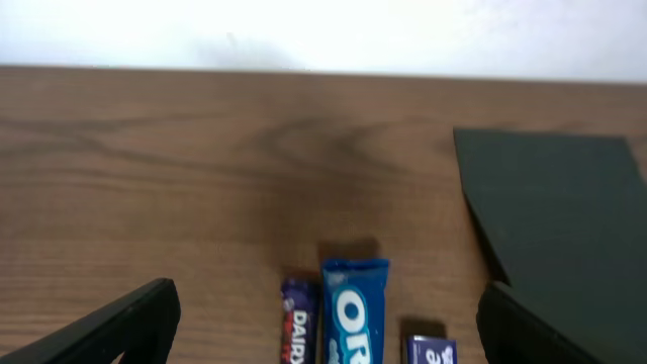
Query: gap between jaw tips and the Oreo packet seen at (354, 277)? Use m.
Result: Around 0.167 meters
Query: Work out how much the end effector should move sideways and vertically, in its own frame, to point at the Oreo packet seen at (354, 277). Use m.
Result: Right 0.023 meters, down 0.107 meters
